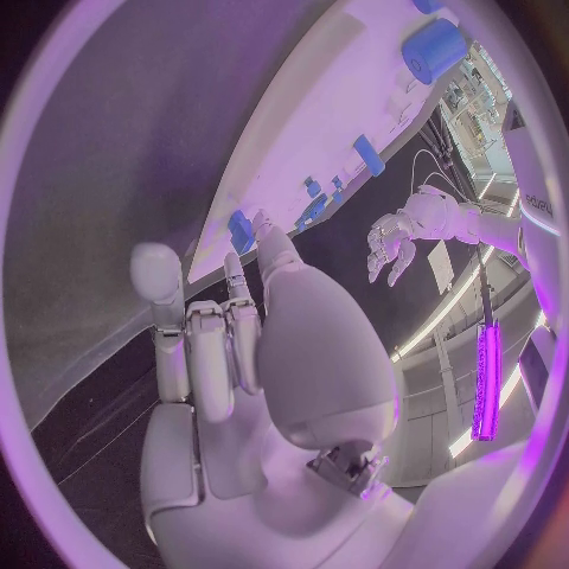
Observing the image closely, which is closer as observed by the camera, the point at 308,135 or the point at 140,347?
the point at 308,135

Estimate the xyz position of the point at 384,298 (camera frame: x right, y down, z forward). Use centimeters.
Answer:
(77.3, 8.7, 101.8)

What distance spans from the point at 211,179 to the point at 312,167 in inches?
3.56

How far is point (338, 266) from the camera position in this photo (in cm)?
106.6

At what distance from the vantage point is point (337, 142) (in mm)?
111

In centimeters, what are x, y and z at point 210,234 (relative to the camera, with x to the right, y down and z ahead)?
(-5.7, -3.3, 12.3)

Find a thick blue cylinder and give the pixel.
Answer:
(435, 50)

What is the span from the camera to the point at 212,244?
144 mm

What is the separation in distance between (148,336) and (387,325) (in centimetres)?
145.3

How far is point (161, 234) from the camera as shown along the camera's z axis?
85 millimetres

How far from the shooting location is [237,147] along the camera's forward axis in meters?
0.075

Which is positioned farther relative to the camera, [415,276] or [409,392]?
[409,392]

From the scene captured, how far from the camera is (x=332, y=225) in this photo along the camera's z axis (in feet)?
3.359

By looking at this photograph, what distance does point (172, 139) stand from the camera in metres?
0.046

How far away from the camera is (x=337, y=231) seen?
3.342ft

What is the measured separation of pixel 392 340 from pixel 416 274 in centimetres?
44.9

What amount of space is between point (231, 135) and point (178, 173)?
1.22 inches
